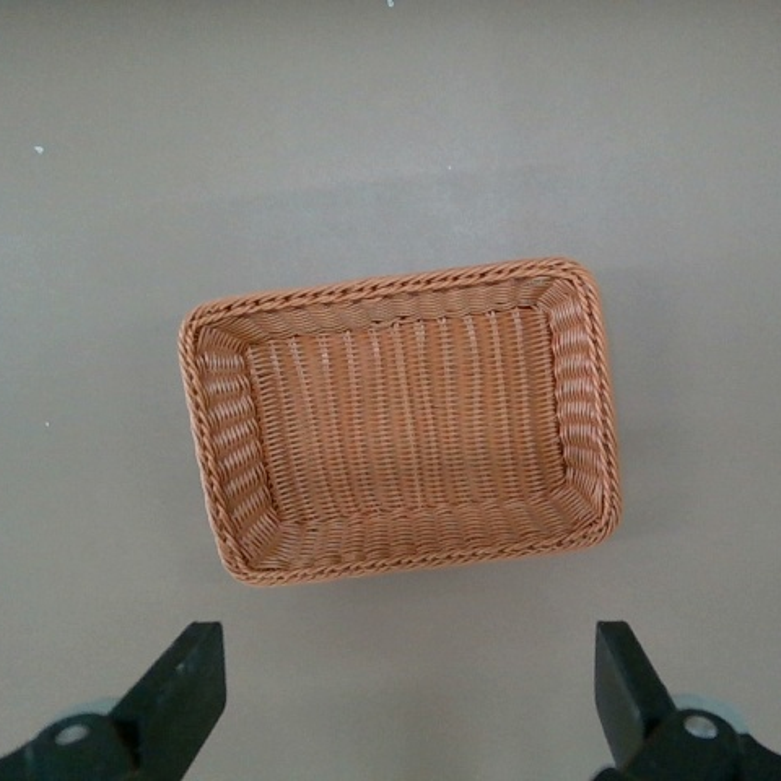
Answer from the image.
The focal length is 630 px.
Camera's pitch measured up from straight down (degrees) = 9
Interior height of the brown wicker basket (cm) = 6.7
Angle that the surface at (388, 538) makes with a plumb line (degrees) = 21
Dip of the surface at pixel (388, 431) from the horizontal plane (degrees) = 2
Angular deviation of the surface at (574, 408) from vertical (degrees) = 16
